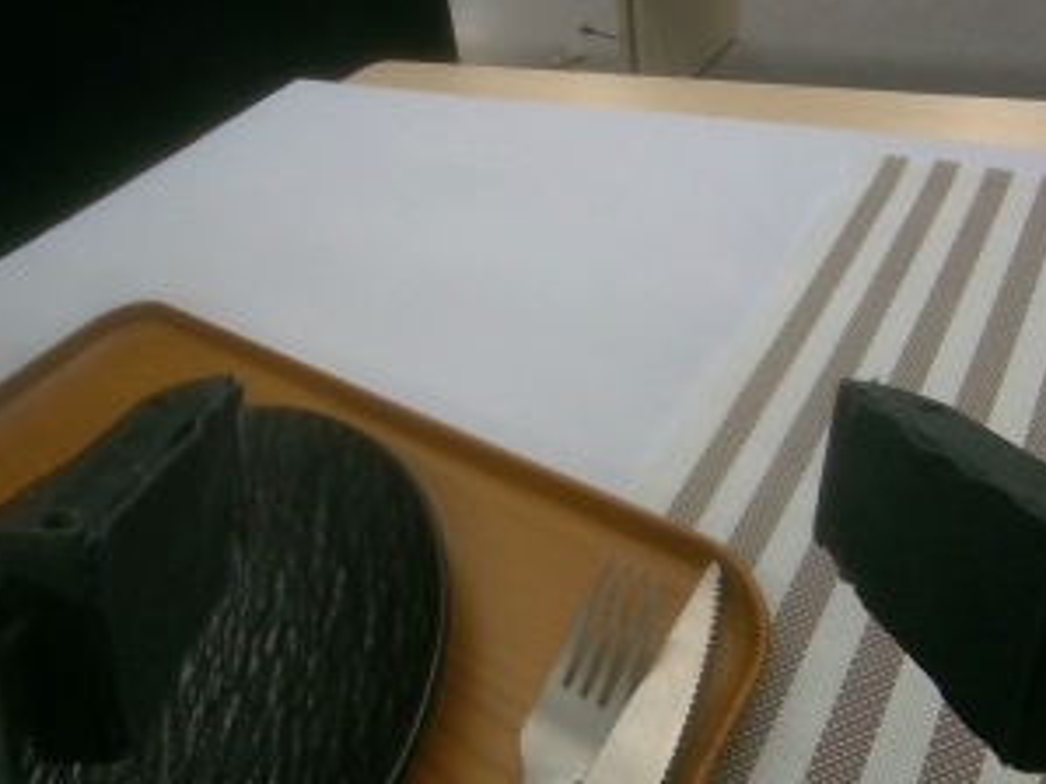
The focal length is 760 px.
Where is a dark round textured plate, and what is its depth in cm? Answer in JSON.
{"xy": [309, 670], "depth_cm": 23.1}
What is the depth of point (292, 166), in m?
0.550
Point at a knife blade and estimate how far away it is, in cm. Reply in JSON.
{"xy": [659, 736], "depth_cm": 19.9}
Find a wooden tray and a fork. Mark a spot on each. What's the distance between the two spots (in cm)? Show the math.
Wooden tray: at (529, 526), depth ≈ 26.7 cm
Fork: at (599, 670), depth ≈ 22.1 cm
Difference in the image plane ≈ 3.6 cm
Depth difference = 26.7 − 22.1 = 4.6 cm
Straight-line distance = √(difference in the image plane² + depth difference²) = √(3.6² + 4.6²) = 5.8 cm
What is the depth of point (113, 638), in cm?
6.5
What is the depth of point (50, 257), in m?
0.520
